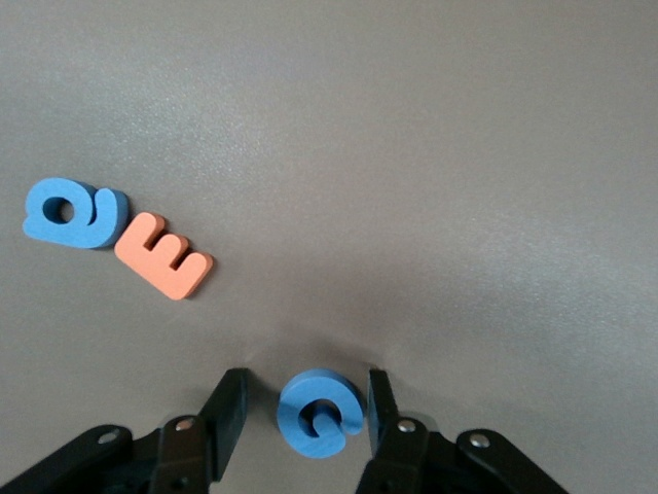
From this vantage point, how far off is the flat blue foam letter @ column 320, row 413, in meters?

around 0.152 m

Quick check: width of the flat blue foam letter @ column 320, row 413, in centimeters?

around 3.3 cm

